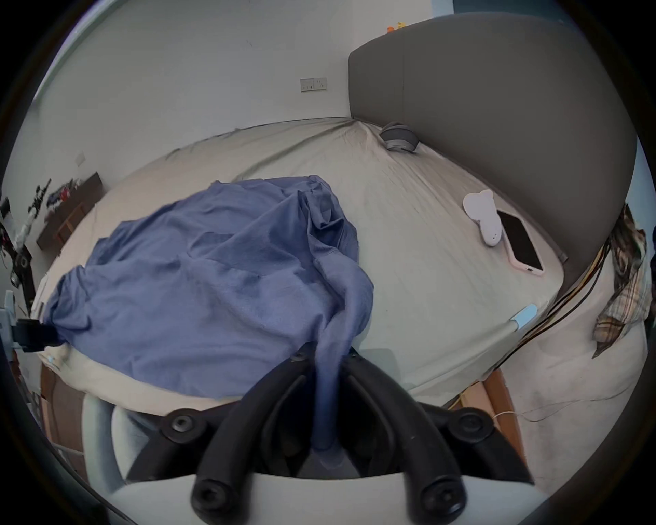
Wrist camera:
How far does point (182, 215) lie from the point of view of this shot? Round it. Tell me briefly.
Around 27 centimetres.
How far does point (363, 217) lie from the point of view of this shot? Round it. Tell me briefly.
Around 26 centimetres.
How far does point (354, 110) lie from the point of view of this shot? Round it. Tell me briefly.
Around 101 centimetres.
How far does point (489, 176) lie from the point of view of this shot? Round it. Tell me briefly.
Around 33 centimetres.
